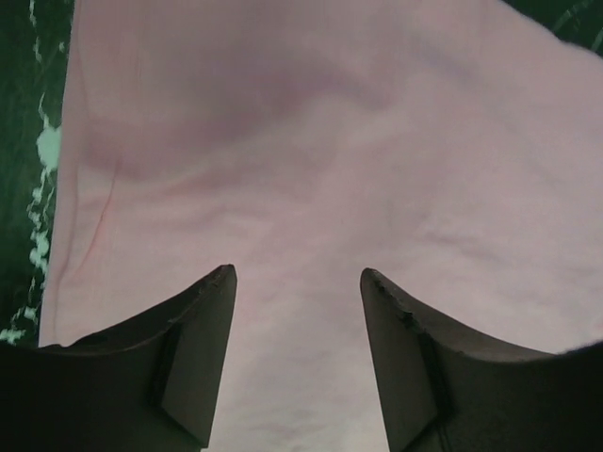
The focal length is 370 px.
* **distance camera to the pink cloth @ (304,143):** 17.9 cm
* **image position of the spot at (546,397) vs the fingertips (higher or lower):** lower
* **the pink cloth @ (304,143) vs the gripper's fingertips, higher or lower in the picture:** higher
